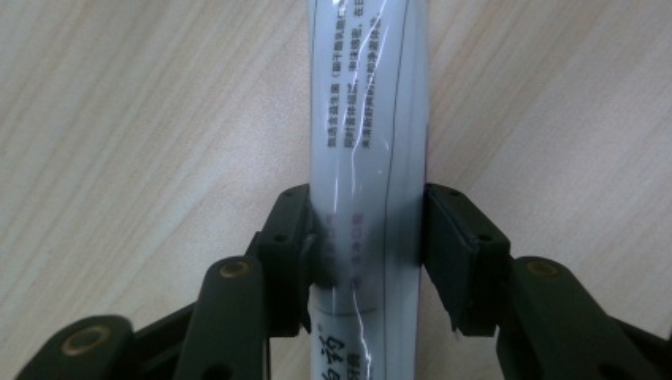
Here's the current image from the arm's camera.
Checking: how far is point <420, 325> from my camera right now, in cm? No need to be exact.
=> About 12 centimeters
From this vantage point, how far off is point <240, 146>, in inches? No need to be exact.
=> About 4 inches
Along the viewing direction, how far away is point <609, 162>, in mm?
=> About 111 millimeters
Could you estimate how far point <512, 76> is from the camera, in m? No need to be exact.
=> About 0.11 meters
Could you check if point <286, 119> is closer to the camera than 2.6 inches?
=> Nope
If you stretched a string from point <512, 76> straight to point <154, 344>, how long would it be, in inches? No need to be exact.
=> About 5 inches
